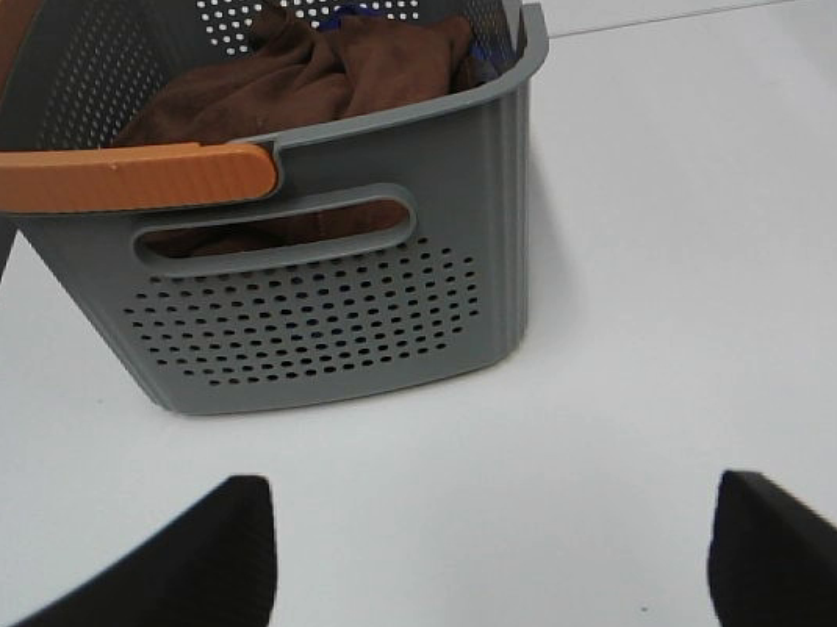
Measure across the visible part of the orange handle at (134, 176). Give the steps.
True size ≈ 2.5 cm
Edge pixels: (133, 147), (136, 209)
Apparent size = √((136 − 133)² + (209 − 147)²) = 62 px
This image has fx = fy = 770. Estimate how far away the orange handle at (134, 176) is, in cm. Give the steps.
Distance from the camera = focal length × true size / apparent size = 770 × 2.5 / 62 = 31.0 cm
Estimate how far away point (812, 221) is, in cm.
52.9
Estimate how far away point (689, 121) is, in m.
0.613
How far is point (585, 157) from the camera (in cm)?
59.1
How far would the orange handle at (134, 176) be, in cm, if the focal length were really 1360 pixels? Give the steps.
Distance from the camera = focal length × true size / apparent size = 1360 × 2.5 / 62 = 54.8 cm
